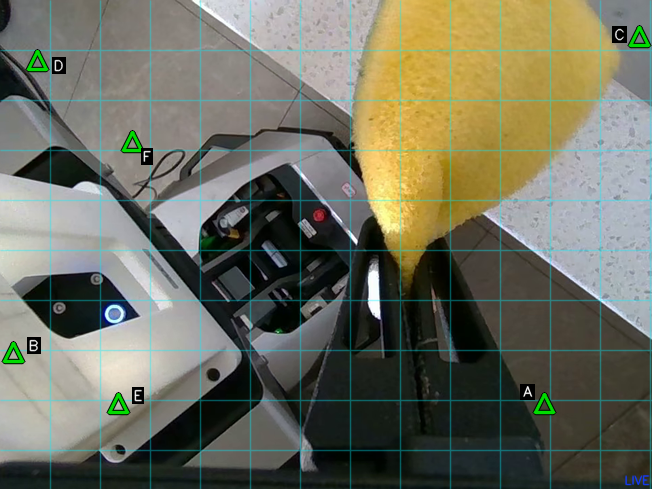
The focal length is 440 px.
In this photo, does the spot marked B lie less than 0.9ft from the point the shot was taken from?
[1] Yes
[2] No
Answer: 1
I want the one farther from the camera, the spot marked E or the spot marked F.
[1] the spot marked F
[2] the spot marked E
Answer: 1
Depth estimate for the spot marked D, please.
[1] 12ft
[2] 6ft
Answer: 2
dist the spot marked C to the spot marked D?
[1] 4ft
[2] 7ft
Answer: 2
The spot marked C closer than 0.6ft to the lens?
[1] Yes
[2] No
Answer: 2
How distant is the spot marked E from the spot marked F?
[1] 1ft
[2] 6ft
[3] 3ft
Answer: 2
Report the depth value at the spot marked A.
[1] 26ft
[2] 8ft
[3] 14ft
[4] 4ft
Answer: 4
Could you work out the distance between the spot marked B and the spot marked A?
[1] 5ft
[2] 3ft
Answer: 1
